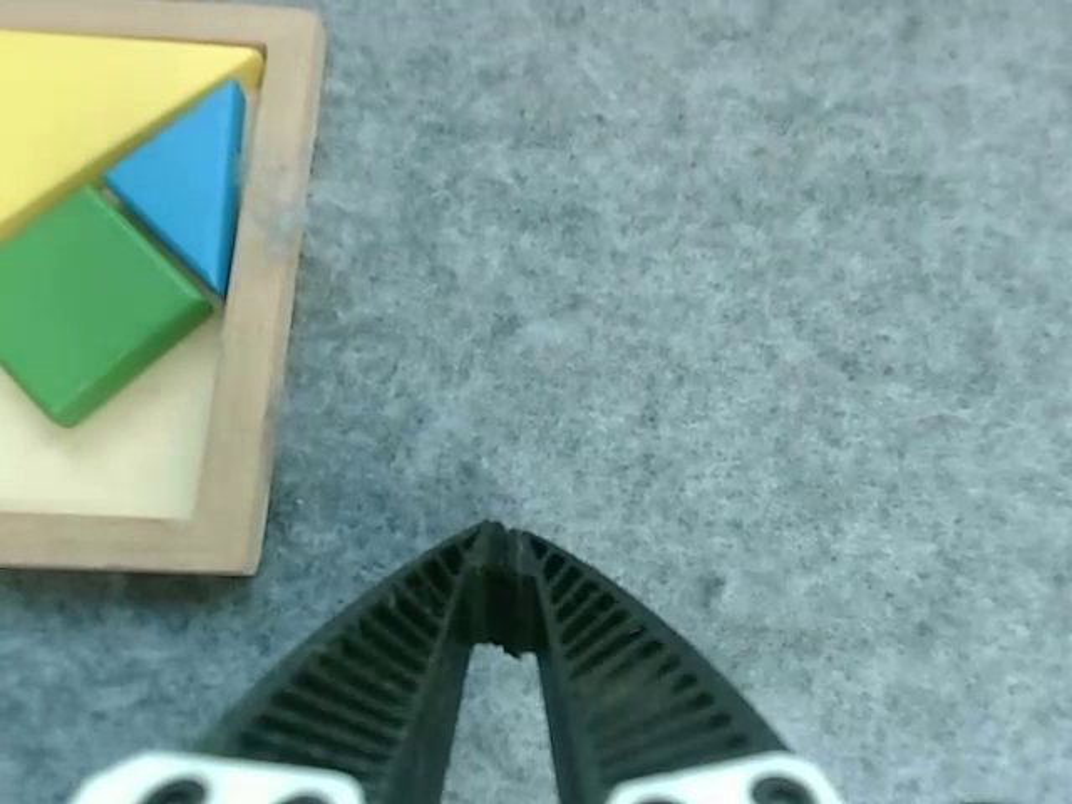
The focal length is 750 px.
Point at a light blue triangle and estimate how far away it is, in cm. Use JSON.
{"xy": [176, 183], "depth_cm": 15.0}
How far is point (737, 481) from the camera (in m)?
0.15
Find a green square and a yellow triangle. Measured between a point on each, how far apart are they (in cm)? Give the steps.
Green square: pixel (94, 302), depth ≈ 14.2 cm
Yellow triangle: pixel (84, 99), depth ≈ 15.4 cm
Offset across the image ≈ 4.4 cm
Depth offset = 15.4 - 14.2 = 1.2 cm
Total distance = √(offset across the image² + depth offset²) = √(4.4² + 1.2²) = 4.6 cm
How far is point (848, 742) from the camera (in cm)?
13.9
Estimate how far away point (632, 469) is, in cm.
15.0
